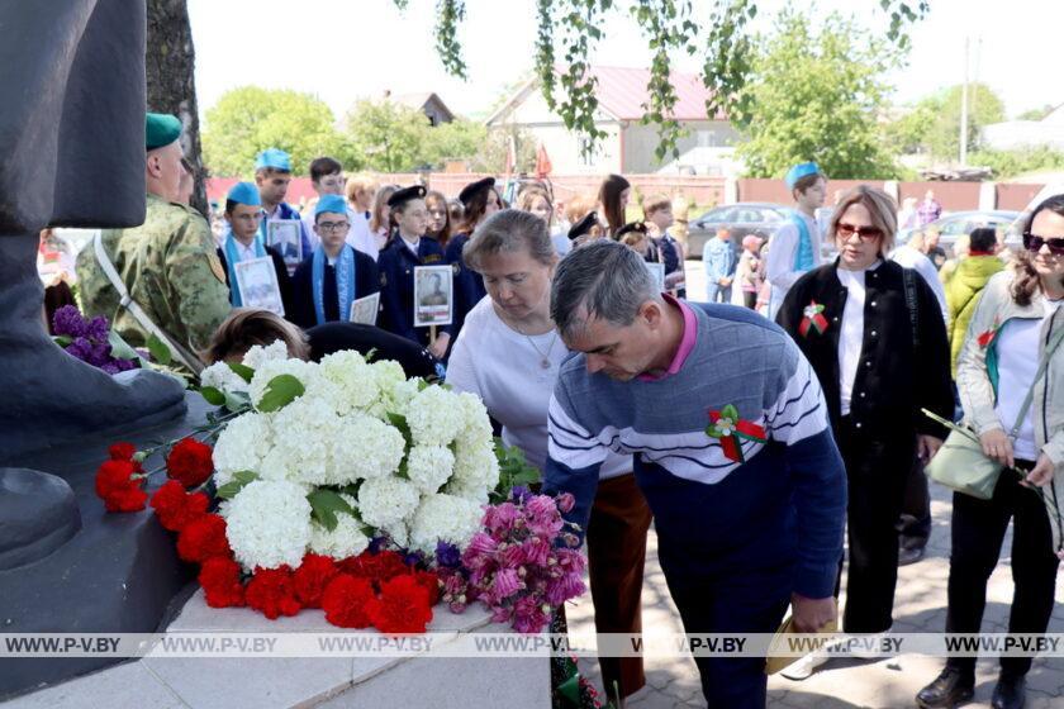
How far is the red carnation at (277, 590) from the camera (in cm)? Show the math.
Endpoints: (246, 602), (300, 602)
Physical size ≈ 10.8 cm
Size in pixels = 300 - 246 = 54 px
Focal length ≈ 1020 px
Distance = focal length · physical size / size in pixels = 1020 · 10.8 / 54 = 204.0 cm
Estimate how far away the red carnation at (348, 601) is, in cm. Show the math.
Endpoints: (348, 574), (348, 628)
Physical size ≈ 10.6 cm
Size in pixels = 628 - 574 = 54 px
Distance = focal length · physical size / size in pixels = 1020 · 10.6 / 54 = 200.2 cm
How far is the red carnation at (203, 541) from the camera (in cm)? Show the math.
Endpoints: (176, 546), (225, 532)
Physical size ≈ 10.6 cm
Size in pixels = √((225 - 176)² + (546 - 532)²) = 51 px
Distance = focal length · physical size / size in pixels = 1020 · 10.6 / 51 = 212.0 cm
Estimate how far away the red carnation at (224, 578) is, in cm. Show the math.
Endpoints: (222, 556), (222, 608)
Physical size ≈ 10.5 cm
Size in pixels = 608 - 556 = 52 px
Distance = focal length · physical size / size in pixels = 1020 · 10.5 / 52 = 206.0 cm
